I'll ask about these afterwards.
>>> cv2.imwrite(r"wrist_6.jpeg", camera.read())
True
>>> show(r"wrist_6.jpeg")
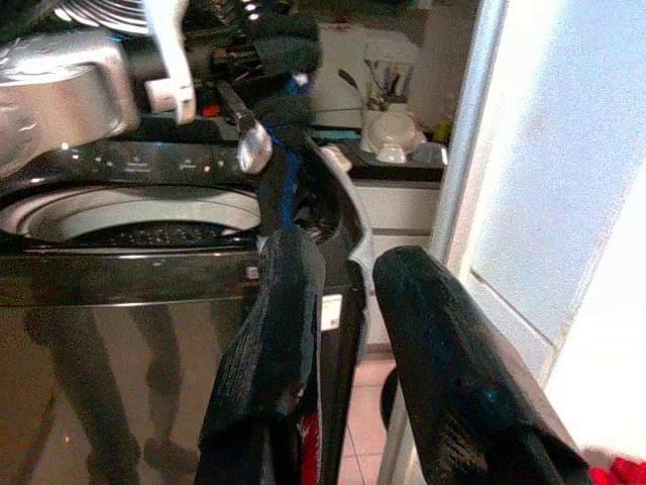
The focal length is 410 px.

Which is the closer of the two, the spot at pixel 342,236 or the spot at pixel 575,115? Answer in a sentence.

Depth-wise, of the spot at pixel 342,236 and the spot at pixel 575,115, the nearer is the spot at pixel 575,115.

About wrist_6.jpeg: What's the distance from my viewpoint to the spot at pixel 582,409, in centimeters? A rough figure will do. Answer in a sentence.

The distance from the camera to the spot at pixel 582,409 is 28 cm.

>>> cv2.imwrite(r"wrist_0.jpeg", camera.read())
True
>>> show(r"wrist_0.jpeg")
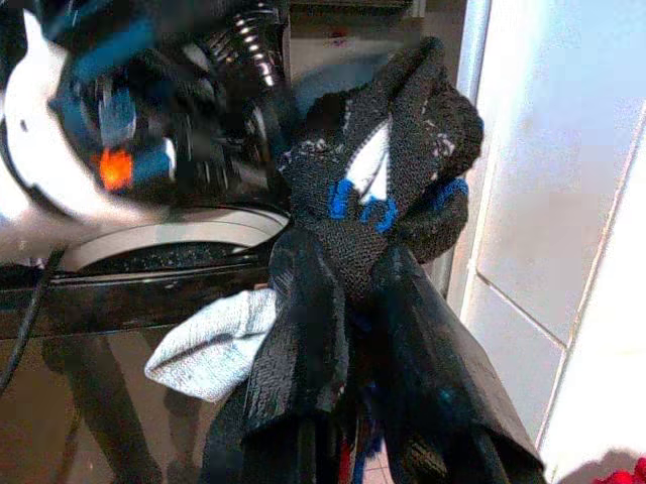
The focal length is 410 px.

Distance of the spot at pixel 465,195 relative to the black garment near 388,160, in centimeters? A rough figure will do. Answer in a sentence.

The distance separating the black garment near 388,160 and the spot at pixel 465,195 is roughly 3 cm.

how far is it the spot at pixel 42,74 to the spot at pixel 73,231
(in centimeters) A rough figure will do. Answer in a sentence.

A straight line from the spot at pixel 42,74 to the spot at pixel 73,231 would be 6 cm long.

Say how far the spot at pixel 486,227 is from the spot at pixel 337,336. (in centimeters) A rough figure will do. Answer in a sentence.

The spot at pixel 337,336 lies at a distance from the spot at pixel 486,227 of about 33 cm.

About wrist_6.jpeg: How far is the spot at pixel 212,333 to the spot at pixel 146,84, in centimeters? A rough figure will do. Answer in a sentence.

The spot at pixel 146,84 lies at a distance from the spot at pixel 212,333 of about 27 cm.

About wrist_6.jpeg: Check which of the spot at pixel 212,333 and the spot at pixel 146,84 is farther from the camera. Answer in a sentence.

Between the spot at pixel 212,333 and the spot at pixel 146,84, the greater distance from the camera belongs to the spot at pixel 212,333.

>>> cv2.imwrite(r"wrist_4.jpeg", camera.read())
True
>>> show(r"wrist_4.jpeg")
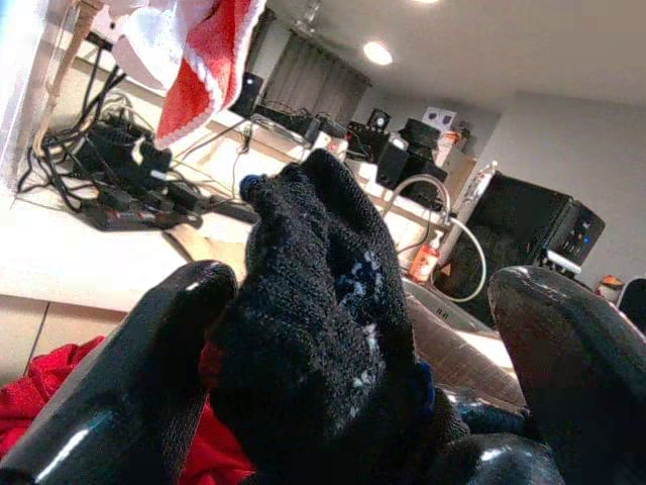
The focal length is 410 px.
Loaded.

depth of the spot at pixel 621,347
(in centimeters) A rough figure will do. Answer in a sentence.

The distance between the lens and the spot at pixel 621,347 is 6 cm.

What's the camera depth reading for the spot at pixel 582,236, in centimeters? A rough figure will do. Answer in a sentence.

The estimated depth of the spot at pixel 582,236 from the camera is 117 cm.

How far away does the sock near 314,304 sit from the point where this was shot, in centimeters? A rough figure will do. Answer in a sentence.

The sock near 314,304 has a depth from the camera of 7 cm.

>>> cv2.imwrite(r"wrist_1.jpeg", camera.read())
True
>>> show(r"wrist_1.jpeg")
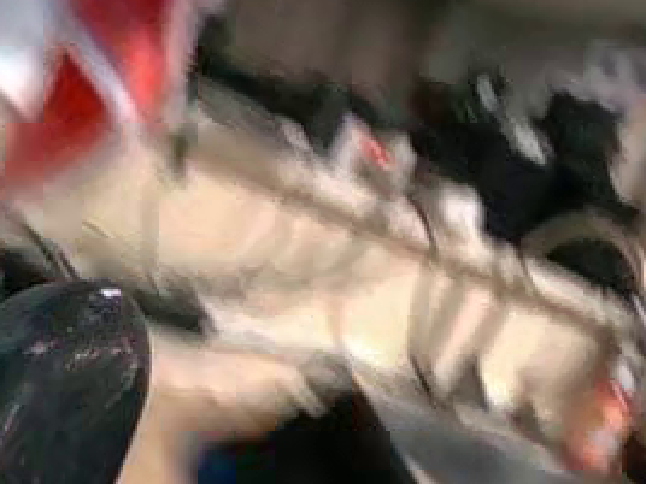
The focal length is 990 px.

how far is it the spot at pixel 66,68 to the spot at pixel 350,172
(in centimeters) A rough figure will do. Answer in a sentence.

The distance of the spot at pixel 66,68 from the spot at pixel 350,172 is about 71 cm.

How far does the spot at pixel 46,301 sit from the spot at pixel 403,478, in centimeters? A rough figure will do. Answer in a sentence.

As the crow flies, the spot at pixel 403,478 to the spot at pixel 46,301 is 5 cm.

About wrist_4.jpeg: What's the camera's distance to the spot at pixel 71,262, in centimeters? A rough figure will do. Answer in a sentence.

The z-distance from the camera to the spot at pixel 71,262 is 48 cm.

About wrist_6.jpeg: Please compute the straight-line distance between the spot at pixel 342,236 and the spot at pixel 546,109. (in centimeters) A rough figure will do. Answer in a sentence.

As the crow flies, the spot at pixel 342,236 to the spot at pixel 546,109 is 24 cm.

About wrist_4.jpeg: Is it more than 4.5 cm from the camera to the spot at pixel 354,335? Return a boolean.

true

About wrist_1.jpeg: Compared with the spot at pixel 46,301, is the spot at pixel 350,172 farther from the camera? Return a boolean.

true

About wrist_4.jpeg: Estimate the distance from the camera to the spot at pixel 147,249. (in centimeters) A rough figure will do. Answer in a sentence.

The estimated depth of the spot at pixel 147,249 from the camera is 61 cm.

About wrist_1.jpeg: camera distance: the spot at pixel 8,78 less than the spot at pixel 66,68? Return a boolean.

true

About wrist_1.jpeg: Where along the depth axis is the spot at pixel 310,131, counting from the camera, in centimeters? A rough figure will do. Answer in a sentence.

The spot at pixel 310,131 lies at roughly 107 cm from the camera.

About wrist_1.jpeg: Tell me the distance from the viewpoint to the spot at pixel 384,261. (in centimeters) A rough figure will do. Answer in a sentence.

The range from the camera to the spot at pixel 384,261 is 115 cm.

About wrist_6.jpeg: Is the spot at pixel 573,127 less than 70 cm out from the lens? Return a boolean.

true

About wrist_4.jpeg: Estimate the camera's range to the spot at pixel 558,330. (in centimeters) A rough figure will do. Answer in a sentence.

From where the picture was taken, the spot at pixel 558,330 is about 7 cm away.

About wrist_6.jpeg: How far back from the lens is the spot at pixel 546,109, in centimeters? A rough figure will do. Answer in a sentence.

From where the picture was taken, the spot at pixel 546,109 is about 29 cm away.

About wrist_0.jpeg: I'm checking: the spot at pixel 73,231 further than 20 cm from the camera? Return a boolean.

false

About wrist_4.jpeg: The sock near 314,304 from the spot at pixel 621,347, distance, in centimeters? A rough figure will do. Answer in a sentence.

The segment joining the sock near 314,304 and the spot at pixel 621,347 has a length of 5 cm.

